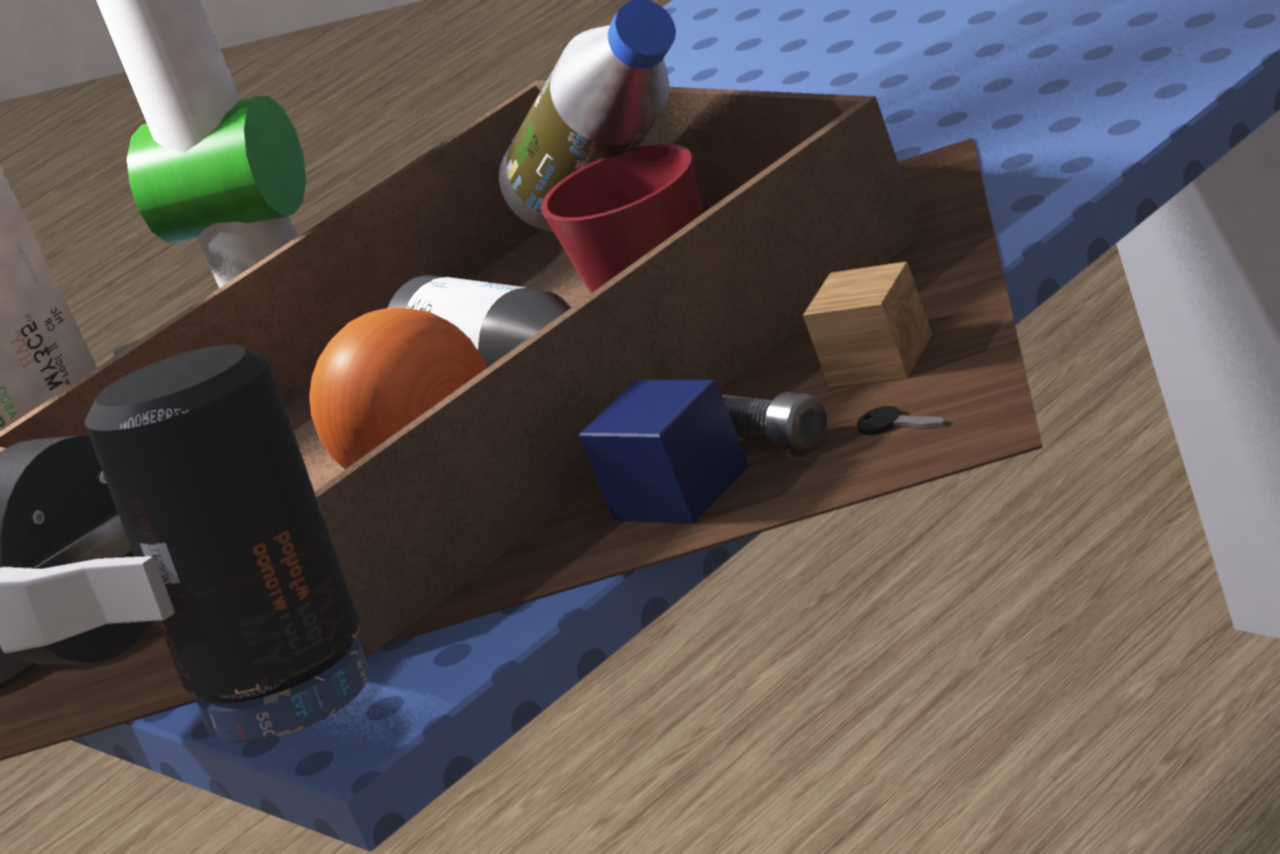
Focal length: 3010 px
### What's the z-distance of the block at (664,450) from the camera (m)? A rough figure will do. Format: JSON
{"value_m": 1.3}

### the cube at (868,325) further than 1 m from cam
Format: JSON
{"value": true}

### What is the Euclidean distance between the bottle at (590,105) and the bolt at (781,419) (m)? A rough figure will do. Format: JSON
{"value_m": 0.2}

### Work out how far the bolt at (781,419) is from the camera's viewpoint. I need it in m. A rough figure will do. Format: JSON
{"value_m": 1.3}

### Work out how far the spot at (787,758) is from the cube at (868,325). I need it in m. A rough figure will do. Format: JSON
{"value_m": 1.2}

